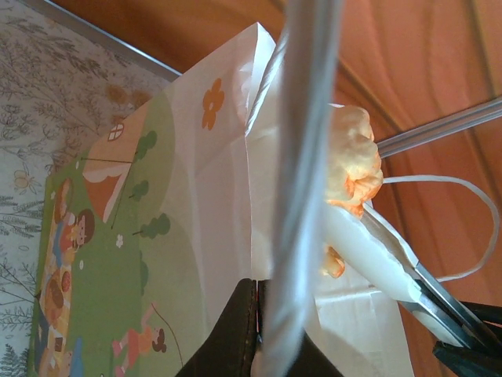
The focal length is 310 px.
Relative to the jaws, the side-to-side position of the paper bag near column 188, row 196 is 3.5 centimetres left.
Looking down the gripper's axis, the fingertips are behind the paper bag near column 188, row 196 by 6.9 centimetres.
